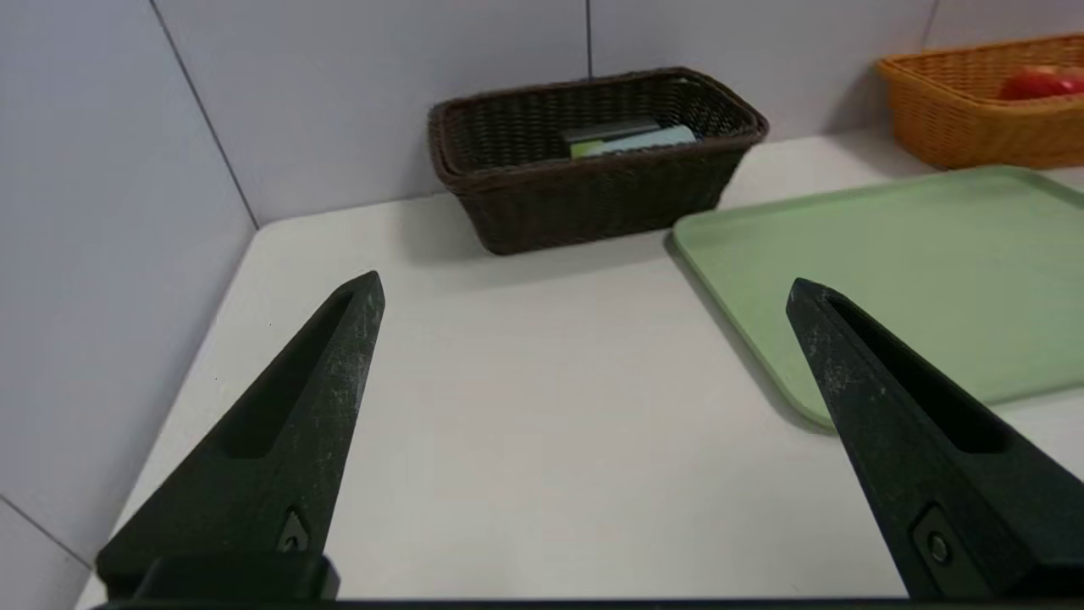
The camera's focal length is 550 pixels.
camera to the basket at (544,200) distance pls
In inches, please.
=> 18.5 in
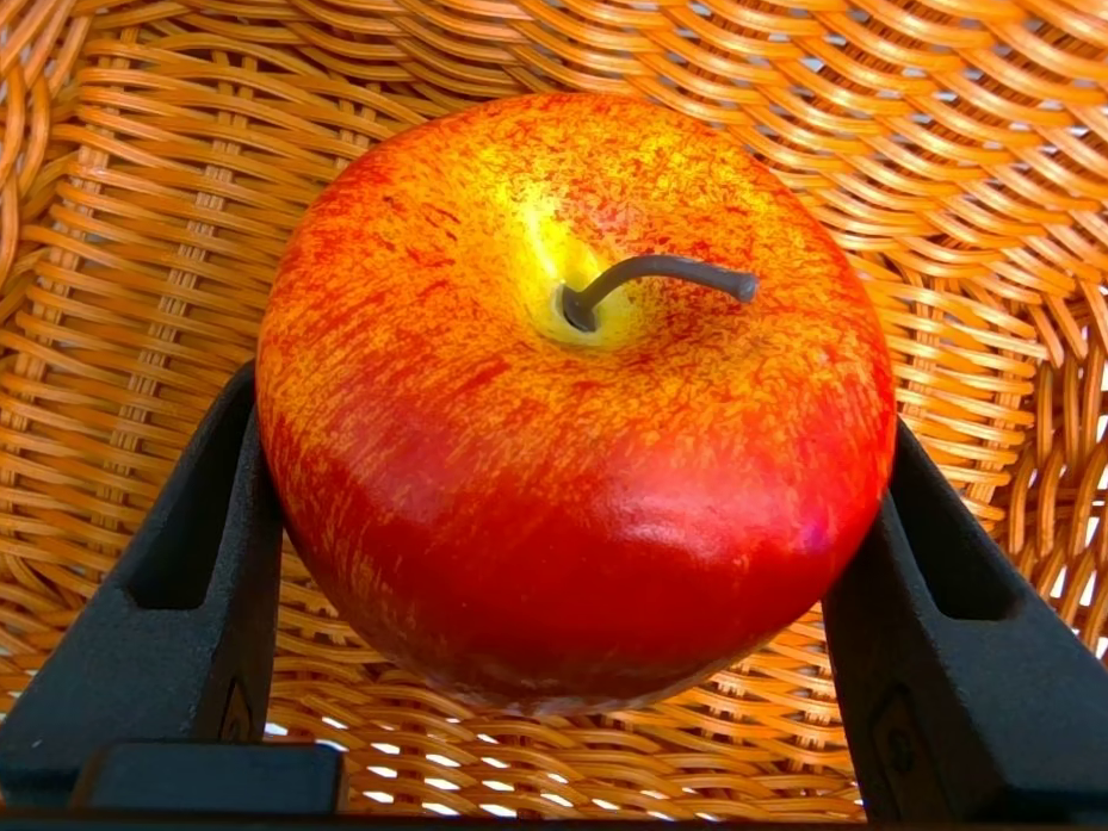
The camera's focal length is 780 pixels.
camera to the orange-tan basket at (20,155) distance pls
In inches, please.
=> 6.1 in
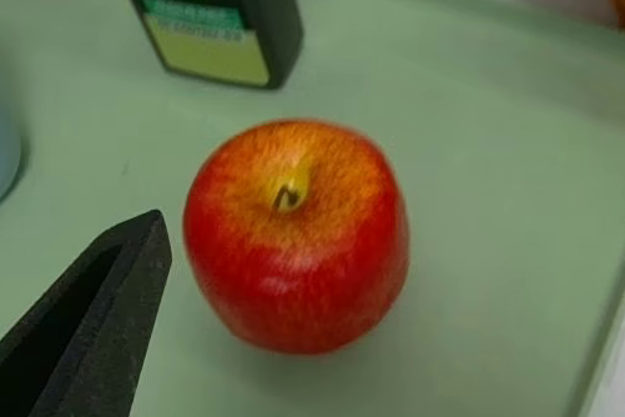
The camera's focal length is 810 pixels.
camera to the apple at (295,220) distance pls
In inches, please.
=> 10.0 in
